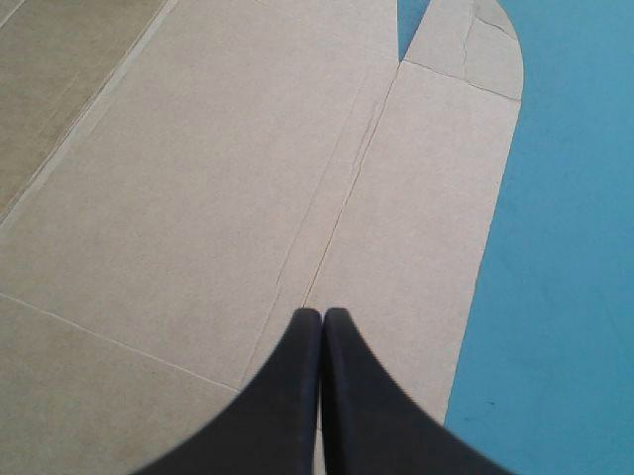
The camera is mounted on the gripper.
Of the point at x=541, y=296 and the point at x=219, y=422, the one nearer the lens is the point at x=219, y=422.
The point at x=167, y=127 is at a depth of 13.4 inches.
A straight line from the point at x=189, y=139 to the point at x=574, y=338 would be 11.2 inches long.
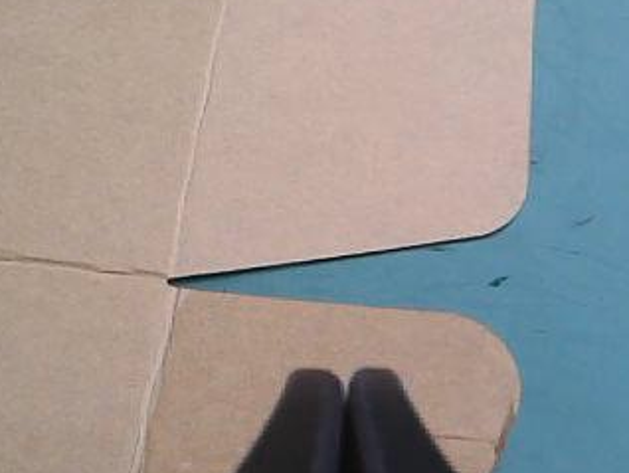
The point at x=396, y=94 is at a depth of 11.7 inches.
A straight line from the point at x=580, y=32 to the point at x=396, y=94 would be 2.6 inches long.
